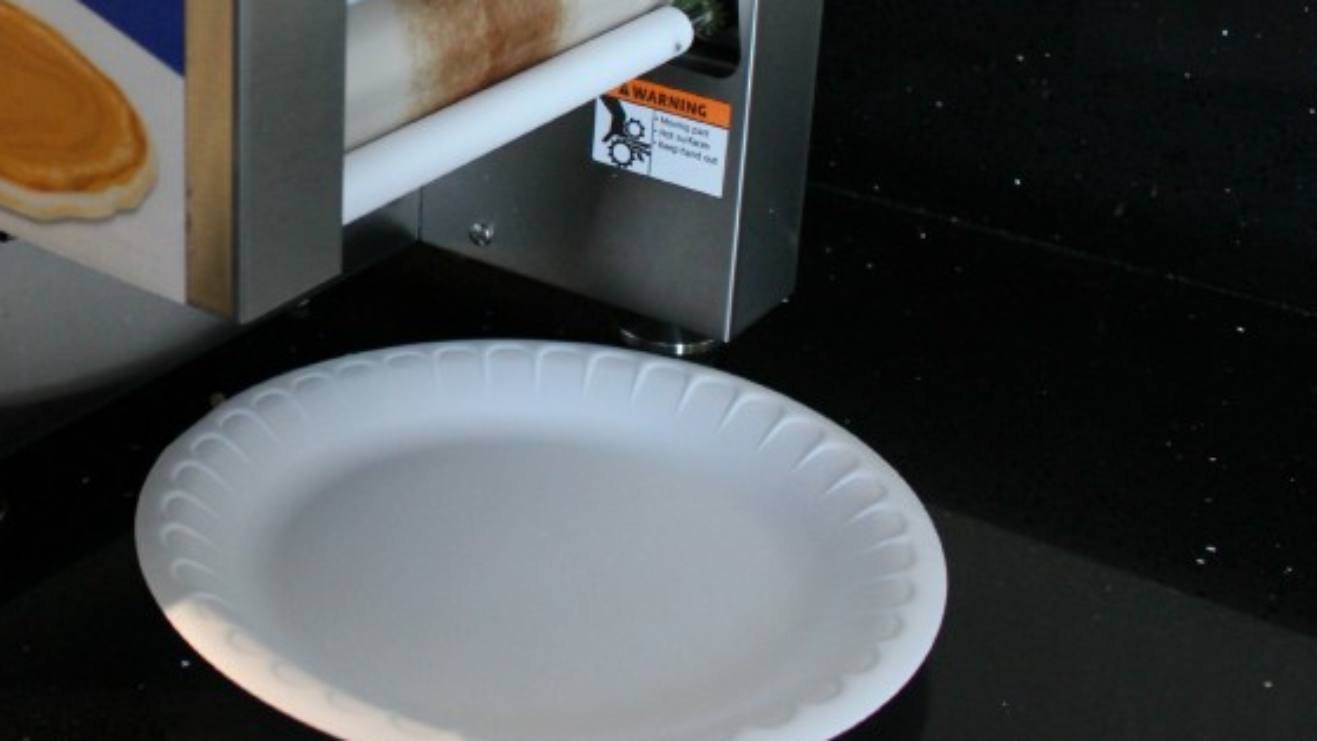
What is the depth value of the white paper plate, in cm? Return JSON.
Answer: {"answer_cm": 97.0}
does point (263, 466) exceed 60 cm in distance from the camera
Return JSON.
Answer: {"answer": true}
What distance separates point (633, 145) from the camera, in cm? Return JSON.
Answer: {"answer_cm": 110.8}
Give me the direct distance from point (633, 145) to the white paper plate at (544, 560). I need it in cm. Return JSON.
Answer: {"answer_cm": 19.5}
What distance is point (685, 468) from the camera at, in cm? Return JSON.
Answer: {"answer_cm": 102.0}
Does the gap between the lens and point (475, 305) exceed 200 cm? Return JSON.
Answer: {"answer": false}
